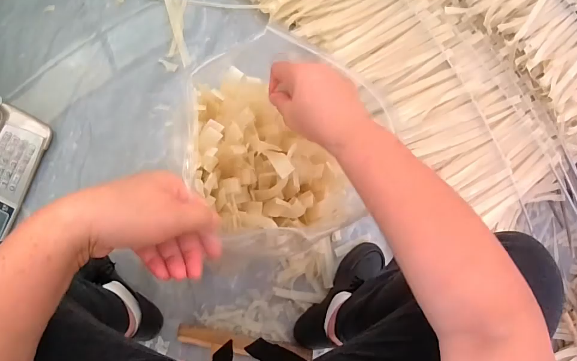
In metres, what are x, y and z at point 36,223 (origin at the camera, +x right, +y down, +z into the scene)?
(-0.158, 0.021, 0.191)

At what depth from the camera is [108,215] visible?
0.708ft

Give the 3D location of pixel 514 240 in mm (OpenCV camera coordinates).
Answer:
(265, 57, 366)

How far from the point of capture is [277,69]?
1.252 ft

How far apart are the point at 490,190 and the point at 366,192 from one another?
608mm

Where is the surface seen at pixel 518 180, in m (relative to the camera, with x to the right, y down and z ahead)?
(0.543, -0.023, 0.746)

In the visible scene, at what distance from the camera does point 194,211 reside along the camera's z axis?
268mm

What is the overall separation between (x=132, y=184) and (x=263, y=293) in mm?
503

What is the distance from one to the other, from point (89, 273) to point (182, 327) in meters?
0.206

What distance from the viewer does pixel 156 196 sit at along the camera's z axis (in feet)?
0.789

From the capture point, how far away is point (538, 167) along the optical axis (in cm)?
74.0

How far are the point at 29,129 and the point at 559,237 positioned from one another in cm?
150.6

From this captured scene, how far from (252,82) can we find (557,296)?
417 millimetres

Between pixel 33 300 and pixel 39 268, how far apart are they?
0.023 m

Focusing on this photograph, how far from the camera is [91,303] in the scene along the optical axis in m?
0.417

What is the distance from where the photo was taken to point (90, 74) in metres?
0.672

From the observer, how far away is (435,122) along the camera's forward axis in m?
0.764

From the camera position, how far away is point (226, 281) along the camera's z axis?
680 millimetres

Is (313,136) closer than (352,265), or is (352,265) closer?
(313,136)
